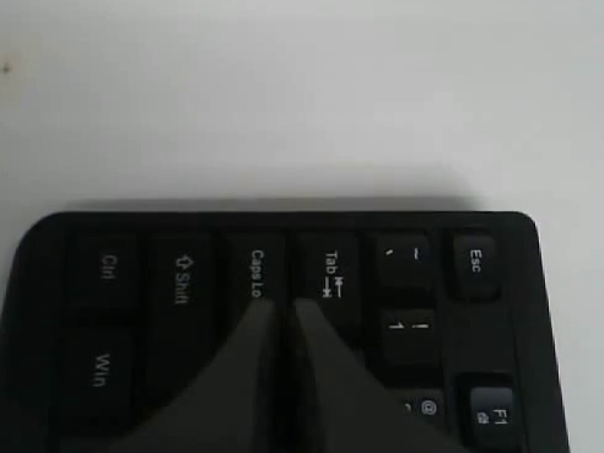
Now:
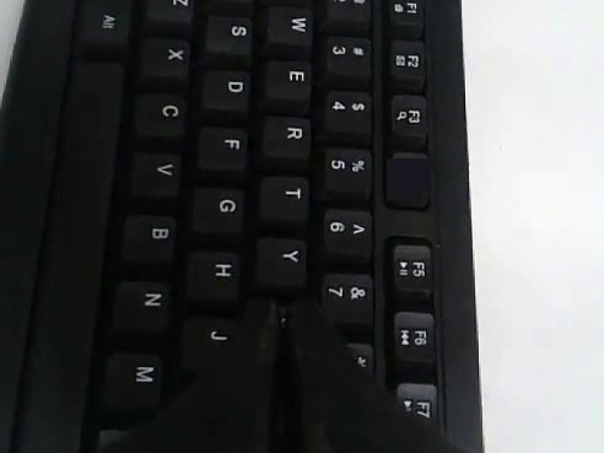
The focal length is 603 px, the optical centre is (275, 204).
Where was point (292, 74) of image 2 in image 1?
out of view
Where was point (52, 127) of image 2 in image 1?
out of view
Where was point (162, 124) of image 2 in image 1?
out of view
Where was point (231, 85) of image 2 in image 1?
out of view
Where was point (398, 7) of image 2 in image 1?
[484, 418]
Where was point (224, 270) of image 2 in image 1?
out of view
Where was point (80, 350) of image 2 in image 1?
out of view
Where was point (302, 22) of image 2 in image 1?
hidden
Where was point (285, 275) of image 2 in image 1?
out of view
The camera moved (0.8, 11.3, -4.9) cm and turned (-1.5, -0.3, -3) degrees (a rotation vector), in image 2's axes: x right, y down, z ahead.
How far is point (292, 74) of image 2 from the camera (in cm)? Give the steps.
In image 1: out of view, so can't triangulate
Estimated depth ≈ 18.7 cm
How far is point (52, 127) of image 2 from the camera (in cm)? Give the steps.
In image 1: out of view, so can't triangulate
Estimated depth ≈ 18.1 cm
